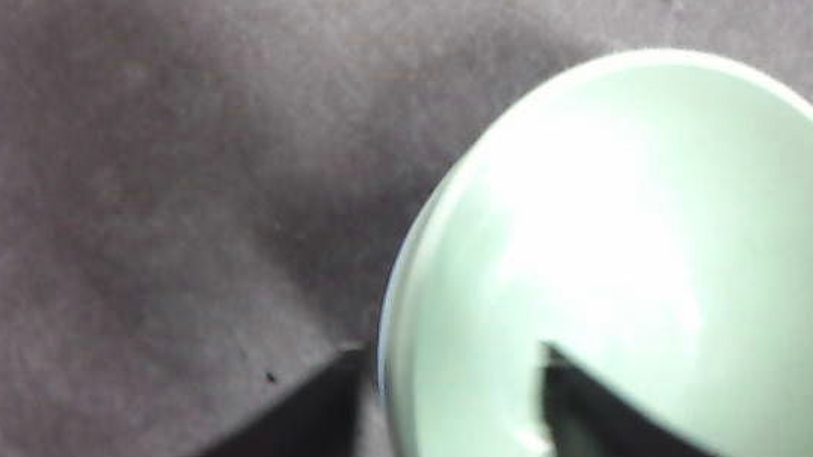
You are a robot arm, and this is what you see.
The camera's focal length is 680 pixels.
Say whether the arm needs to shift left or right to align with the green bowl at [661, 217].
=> Right
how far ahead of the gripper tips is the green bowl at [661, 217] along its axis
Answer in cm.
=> 8.0cm
